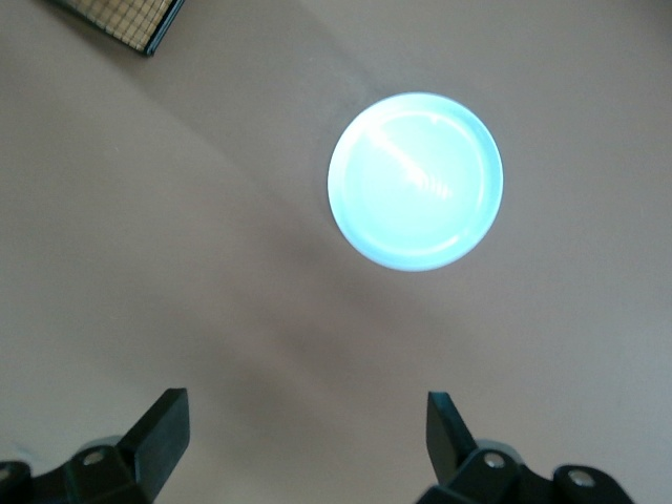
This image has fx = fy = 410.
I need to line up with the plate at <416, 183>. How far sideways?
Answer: Right 10.0 centimetres.
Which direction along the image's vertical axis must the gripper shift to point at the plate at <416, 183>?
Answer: Up.
